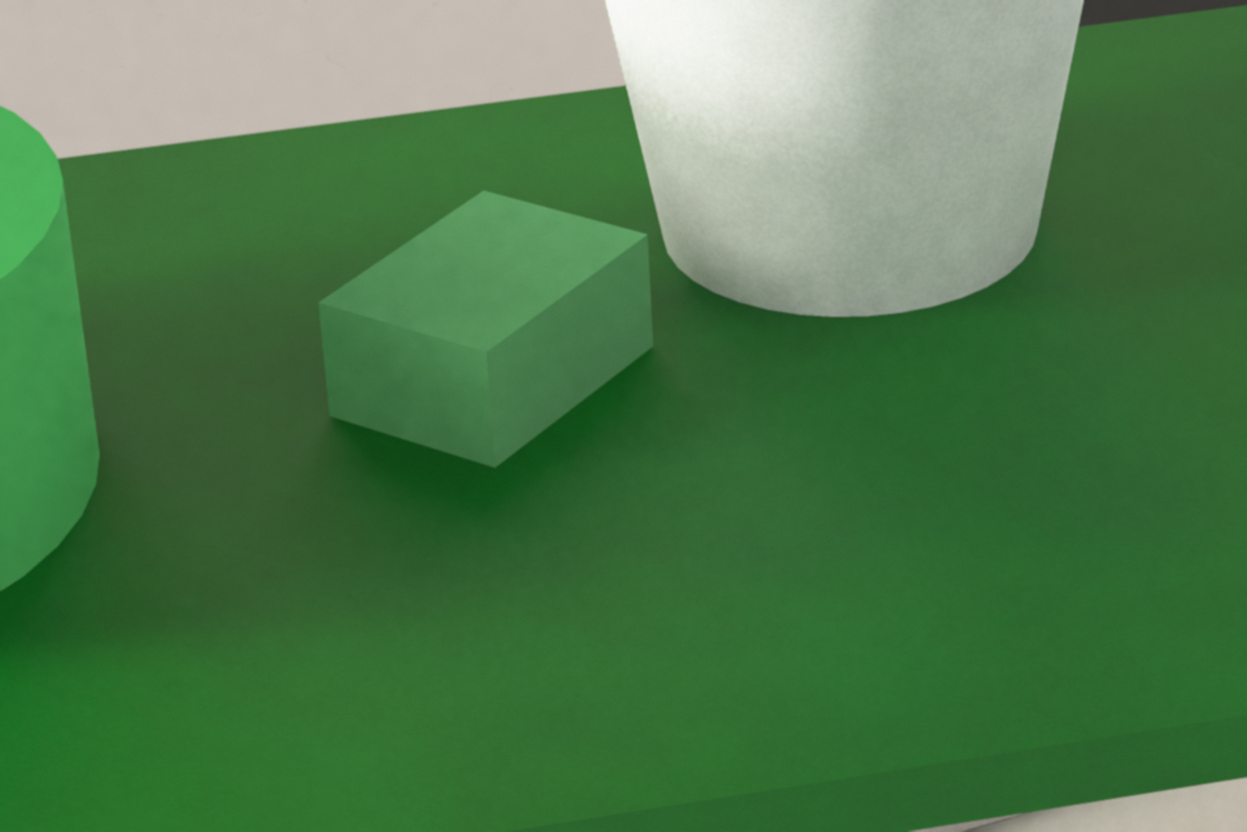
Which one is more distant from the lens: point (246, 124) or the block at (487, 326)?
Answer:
point (246, 124)
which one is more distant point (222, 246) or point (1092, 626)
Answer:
point (222, 246)
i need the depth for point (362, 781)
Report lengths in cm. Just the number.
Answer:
52.9
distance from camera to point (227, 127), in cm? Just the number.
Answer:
295.9
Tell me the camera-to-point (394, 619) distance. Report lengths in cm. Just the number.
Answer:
56.4
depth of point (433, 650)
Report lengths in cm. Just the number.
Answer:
55.6
